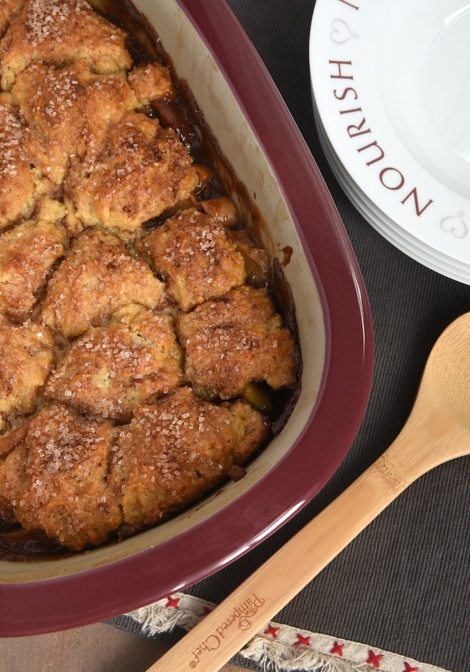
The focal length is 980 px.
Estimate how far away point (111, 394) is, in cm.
45.8
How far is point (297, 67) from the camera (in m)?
0.543
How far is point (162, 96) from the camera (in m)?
0.503
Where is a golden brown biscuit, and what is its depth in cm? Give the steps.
Pixel: (181, 453)
Opposite edges: (116, 490), (250, 407)
Span in pixels = sqrt((250 - 116)**2 + (490 - 407)**2) = 158 px
Physical span ~ 7.2 cm
Distance from the camera = focal length * physical span / span in pixels = 980 * 7.2 / 158 = 44.7 cm
